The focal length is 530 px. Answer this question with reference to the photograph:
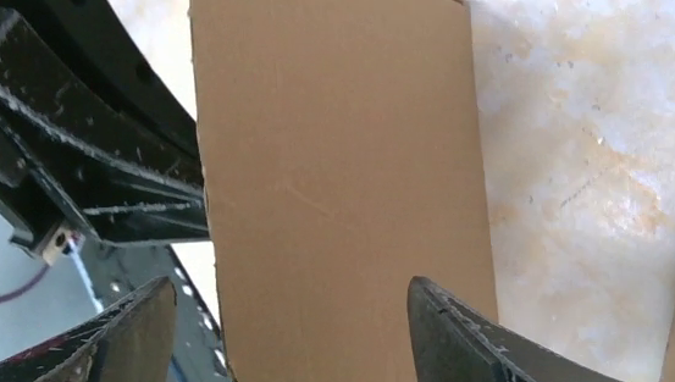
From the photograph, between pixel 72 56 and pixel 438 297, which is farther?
pixel 72 56

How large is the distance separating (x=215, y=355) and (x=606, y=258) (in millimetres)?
277

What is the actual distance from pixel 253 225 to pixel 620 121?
164mm

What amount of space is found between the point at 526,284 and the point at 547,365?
0.546 feet

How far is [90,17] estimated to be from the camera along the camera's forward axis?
163 mm

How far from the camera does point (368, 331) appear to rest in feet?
0.579

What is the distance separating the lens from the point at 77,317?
1.700 feet

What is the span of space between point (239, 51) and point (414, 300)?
3.28 inches

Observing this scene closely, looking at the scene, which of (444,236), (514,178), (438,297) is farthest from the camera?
(514,178)

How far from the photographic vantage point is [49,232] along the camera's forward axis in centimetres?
19.6

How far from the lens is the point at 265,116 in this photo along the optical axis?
0.501 feet

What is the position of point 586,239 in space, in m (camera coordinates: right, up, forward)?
(0.106, -0.021, 0.230)

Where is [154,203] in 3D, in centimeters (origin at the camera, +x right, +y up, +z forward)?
(-6.9, -0.5, 19.4)

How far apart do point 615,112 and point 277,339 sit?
16.9cm

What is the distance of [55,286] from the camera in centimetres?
55.3

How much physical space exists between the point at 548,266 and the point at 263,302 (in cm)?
14.9

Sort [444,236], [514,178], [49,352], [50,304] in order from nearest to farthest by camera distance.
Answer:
[49,352] → [444,236] → [514,178] → [50,304]

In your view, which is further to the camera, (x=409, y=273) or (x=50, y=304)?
(x=50, y=304)

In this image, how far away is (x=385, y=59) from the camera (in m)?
0.203

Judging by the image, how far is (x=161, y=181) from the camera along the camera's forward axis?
0.177 m

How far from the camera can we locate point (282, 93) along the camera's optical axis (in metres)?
0.159

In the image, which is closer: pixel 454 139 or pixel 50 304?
pixel 454 139

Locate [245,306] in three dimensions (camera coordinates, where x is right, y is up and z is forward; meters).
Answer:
(-0.025, -0.031, 0.139)
